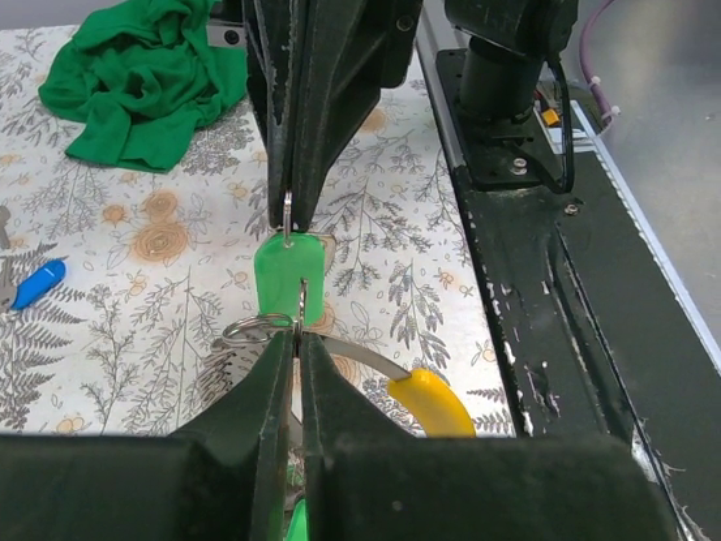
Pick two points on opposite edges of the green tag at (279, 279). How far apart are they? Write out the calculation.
Actual span ~ 2.1 cm
Endpoints: (256, 279), (323, 279)
Span in pixels = 323 - 256 = 67 px
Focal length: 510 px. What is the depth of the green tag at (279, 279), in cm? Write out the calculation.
Distance from the camera = focal length * actual span / span in pixels = 510 * 2.1 / 67 = 16.0 cm
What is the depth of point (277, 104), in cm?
13.9
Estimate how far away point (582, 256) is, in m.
0.356
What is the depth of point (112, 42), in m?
0.500
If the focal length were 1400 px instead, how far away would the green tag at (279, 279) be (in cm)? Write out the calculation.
Distance from the camera = focal length * actual span / span in pixels = 1400 * 2.1 / 67 = 43.9 cm
